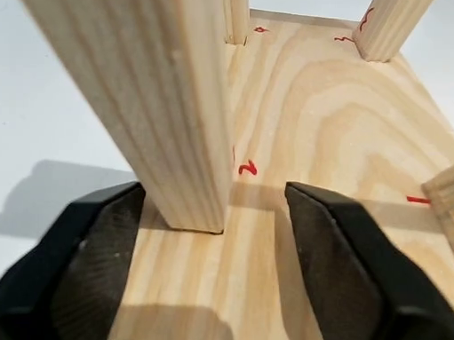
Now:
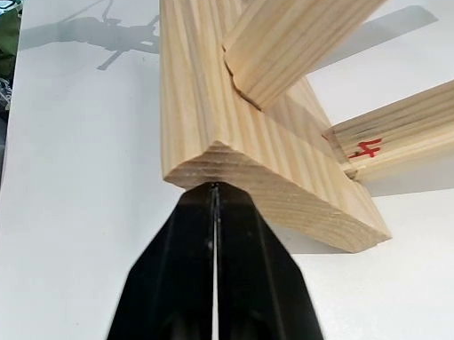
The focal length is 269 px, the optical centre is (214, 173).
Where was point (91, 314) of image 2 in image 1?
out of view
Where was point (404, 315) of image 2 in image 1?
out of view
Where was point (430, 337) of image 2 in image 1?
out of view
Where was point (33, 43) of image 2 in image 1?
out of view
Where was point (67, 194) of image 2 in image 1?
out of view
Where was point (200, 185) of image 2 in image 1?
on the gripper
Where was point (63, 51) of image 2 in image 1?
out of view
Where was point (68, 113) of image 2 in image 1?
out of view
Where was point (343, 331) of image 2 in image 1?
out of view
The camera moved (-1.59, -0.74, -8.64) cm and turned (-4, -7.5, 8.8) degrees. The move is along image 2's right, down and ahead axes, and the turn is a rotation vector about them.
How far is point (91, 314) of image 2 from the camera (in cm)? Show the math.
Match in image 1: out of view, so can't triangulate
Depth by eye ≈ 16.8 cm
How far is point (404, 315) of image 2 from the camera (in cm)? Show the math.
Match in image 1: out of view, so can't triangulate
Depth by eye ≈ 14.5 cm
